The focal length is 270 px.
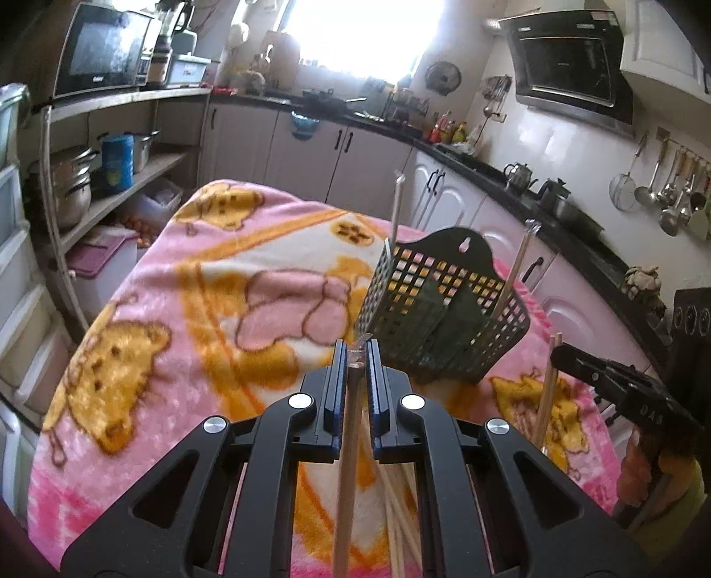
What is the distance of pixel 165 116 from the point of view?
3.541ft

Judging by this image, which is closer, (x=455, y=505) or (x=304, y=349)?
(x=455, y=505)

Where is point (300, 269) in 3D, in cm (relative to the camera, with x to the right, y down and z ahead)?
(-8.0, -2.8, 39.6)

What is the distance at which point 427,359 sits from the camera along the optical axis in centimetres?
29.7

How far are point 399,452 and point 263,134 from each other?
5.403ft

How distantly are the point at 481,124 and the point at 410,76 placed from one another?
0.668m

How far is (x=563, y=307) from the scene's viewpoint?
0.538 m

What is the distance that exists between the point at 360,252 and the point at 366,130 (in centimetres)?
124.4

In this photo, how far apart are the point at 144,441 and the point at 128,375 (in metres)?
0.069

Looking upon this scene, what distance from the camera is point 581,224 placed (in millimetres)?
759

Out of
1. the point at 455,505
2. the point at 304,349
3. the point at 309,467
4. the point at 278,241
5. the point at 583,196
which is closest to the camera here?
the point at 455,505

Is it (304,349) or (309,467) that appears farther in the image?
(304,349)

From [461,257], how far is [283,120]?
144.0 cm

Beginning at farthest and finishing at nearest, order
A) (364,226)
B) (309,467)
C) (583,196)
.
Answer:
1. (583,196)
2. (364,226)
3. (309,467)

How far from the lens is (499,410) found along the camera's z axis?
11.63 inches

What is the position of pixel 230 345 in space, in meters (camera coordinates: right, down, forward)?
(-0.128, 0.059, 0.259)

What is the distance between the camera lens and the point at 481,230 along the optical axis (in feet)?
2.931

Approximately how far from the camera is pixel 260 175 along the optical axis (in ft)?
4.863

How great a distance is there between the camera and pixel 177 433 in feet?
0.563

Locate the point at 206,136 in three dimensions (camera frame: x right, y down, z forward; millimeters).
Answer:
(-871, -883, 1246)

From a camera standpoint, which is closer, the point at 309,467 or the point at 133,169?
the point at 309,467

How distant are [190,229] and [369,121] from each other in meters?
1.450

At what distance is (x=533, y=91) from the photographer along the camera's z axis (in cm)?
102.1
